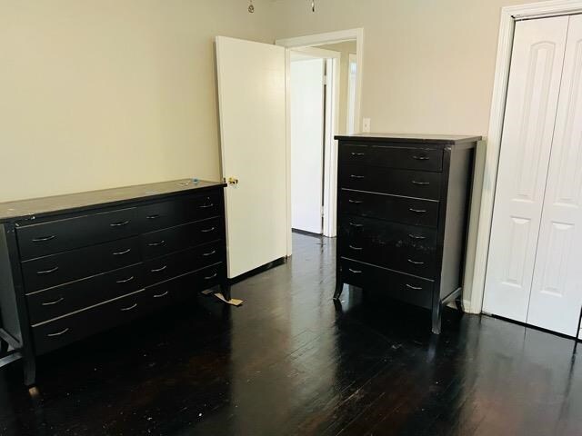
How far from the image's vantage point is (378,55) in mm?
3264

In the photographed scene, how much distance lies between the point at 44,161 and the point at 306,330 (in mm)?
1968

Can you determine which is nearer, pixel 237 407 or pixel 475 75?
pixel 237 407

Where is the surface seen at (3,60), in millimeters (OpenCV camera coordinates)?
(-1575, -863, 2283)

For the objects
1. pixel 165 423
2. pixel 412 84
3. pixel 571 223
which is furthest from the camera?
pixel 412 84

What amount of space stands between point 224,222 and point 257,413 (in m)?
1.47

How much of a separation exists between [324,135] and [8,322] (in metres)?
3.46

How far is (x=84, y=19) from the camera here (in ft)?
8.48

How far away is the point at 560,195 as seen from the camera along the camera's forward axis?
2.65 m

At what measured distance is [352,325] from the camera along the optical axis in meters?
2.92

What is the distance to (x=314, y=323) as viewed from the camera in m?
2.95

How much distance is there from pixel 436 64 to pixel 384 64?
0.43 m

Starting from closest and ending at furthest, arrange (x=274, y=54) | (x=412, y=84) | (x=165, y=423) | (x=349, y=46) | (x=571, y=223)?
1. (x=165, y=423)
2. (x=571, y=223)
3. (x=412, y=84)
4. (x=274, y=54)
5. (x=349, y=46)

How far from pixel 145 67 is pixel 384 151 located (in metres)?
1.77

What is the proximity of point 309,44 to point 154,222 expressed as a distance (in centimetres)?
215

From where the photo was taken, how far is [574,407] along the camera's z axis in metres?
2.10

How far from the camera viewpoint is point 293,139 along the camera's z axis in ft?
16.3

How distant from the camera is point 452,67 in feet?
9.55

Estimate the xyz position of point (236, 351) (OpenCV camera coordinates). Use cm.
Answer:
(-34, 83, 259)

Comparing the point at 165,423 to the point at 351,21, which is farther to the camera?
the point at 351,21

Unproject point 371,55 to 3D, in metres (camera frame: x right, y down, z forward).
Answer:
(0.64, -1.28, 3.30)

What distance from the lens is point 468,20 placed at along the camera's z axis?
2785 millimetres

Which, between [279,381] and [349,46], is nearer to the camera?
[279,381]
